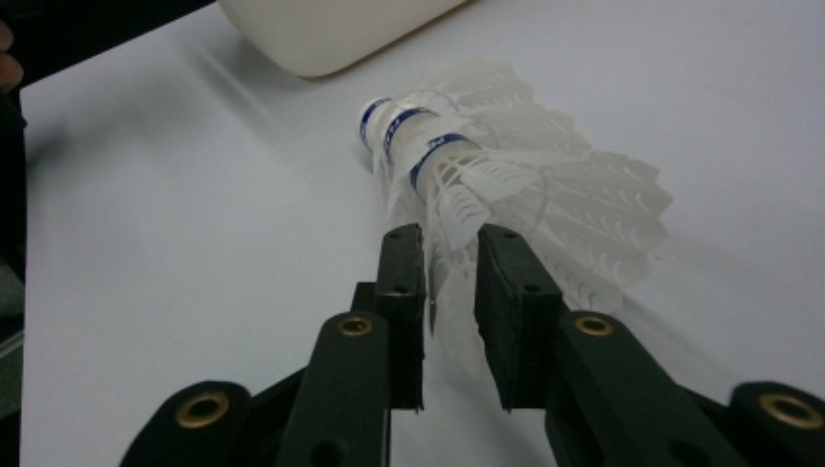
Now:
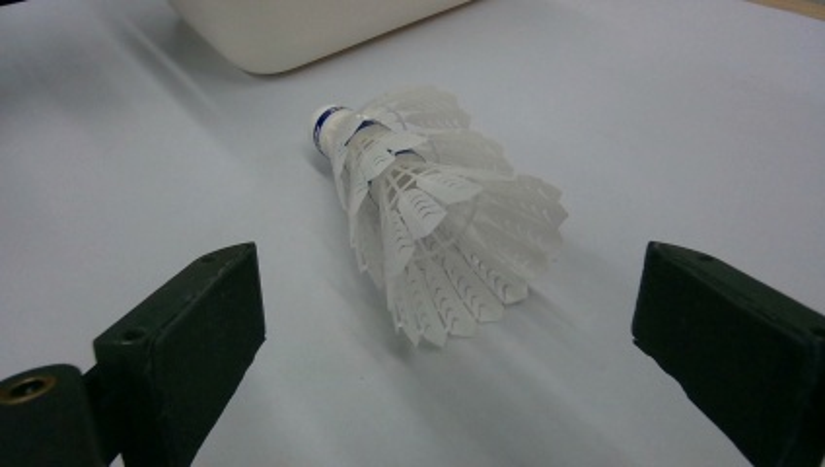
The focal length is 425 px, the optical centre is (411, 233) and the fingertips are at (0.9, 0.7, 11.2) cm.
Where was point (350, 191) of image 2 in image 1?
[388, 194]
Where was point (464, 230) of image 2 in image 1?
[534, 228]
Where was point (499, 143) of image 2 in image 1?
[568, 115]
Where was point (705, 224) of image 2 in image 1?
out of view
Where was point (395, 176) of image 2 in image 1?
[441, 170]
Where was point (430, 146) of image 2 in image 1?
[488, 130]
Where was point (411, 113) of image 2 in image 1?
[463, 94]
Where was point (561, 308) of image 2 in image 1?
[671, 322]
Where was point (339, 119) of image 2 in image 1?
[383, 112]
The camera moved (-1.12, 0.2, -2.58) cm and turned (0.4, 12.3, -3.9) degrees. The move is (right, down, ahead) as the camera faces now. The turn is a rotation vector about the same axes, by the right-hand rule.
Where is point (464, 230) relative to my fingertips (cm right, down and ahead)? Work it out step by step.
Match in image 1: (534, 228)
Lens distortion: small
With the camera's turn undone = (534, 228) rotated by (-0.4, -12.3, 3.9) degrees = (440, 236)
Parallax in x = 440 − 464 = -24 px
Pixels from centre = 440 − 411 = 29 px
Depth = (focal length × move right − pixels from centre × move ahead) / parallax = (425 × (-1.12) − 29 × (-2.58)) / (-24) = (-476 − (-74.82)) / (-24) = -401.18 / (-24) = 16.7 cm
Right of the camera = (x − centre x) × depth / focal length = (464 − 411) × 16.7 / 425 = 2.1 cm
Down from the camera = (y − centre y) × depth / focal length = (230 − 233) × 16.7 / 425 = -0.1 cm
Offset = (right, down, depth) − fingertips = (2.1, -0.1, 16.7) − (0.9, 0.7, 11.2) = (1.2, -0.8, 5.5) cm
Would closing now pinch that exact spot? no
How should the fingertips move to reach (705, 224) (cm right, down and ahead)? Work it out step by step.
Match in image 1: out of view, so can't triangulate
Estimated depth ≈ 17.6 cm
Right of the camera = (x − centre x) × depth / focal length = (705 − 411) × 17.6 / 425 = 12.2 cm
Down from the camera = (y − centre y) × depth / focal length = (224 − 233) × 17.6 / 425 = -0.4 cm
Offset = (right, down, depth) − fingertips = (12.2, -0.4, 17.6) − (0.9, 0.7, 11.2) = (11.3, -1.1, 6.4) cm
Would closing now pinch that exact spot? no
